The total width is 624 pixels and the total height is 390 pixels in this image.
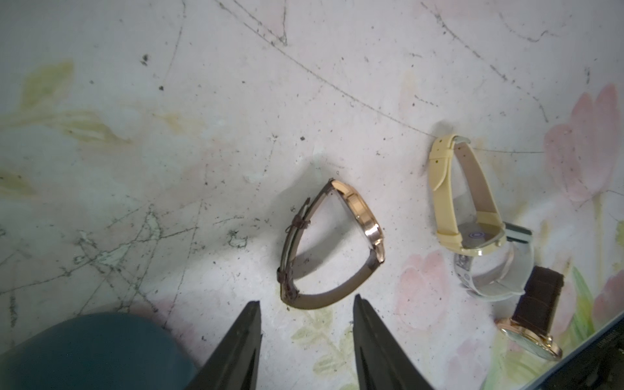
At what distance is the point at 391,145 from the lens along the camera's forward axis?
152 millimetres

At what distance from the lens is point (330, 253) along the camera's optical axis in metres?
0.15

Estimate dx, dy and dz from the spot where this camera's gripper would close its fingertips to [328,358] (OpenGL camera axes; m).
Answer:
(0.016, -0.068, -0.068)

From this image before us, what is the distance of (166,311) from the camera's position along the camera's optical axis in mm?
128

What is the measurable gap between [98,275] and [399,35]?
0.22m

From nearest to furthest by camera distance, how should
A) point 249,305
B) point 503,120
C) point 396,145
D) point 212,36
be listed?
point 249,305
point 212,36
point 396,145
point 503,120

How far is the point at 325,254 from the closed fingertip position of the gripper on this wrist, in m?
0.06

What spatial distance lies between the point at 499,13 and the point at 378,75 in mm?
110

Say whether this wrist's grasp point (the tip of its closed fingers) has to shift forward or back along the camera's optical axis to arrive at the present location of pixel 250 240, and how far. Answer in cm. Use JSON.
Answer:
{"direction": "forward", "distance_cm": 4.0}

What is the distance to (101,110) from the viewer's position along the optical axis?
0.353 ft

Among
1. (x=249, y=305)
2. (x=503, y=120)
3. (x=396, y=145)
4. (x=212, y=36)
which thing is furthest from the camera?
(x=503, y=120)

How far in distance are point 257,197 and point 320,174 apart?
4.2 centimetres

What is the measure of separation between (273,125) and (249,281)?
0.09m

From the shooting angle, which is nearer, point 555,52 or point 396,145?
point 396,145

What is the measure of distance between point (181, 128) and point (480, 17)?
213 millimetres

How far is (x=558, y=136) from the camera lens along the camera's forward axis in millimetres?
195

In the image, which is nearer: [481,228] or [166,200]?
[166,200]

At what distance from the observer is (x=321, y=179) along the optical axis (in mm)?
142

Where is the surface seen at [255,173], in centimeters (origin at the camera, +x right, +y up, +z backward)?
(-3.1, 0.9, -13.1)

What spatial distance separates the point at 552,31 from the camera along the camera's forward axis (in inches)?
6.92

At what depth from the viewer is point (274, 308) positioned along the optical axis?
0.15m

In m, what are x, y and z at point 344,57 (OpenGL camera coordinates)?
(0.023, 0.076, -0.135)

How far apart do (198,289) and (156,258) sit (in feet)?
0.10

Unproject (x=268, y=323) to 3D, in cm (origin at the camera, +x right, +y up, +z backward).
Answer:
(-2.6, -8.4, -14.7)

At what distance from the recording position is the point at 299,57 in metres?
0.13

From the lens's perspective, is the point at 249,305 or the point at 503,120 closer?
the point at 249,305

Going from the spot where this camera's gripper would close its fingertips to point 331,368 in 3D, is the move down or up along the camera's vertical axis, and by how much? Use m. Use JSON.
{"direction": "down", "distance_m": 0.076}
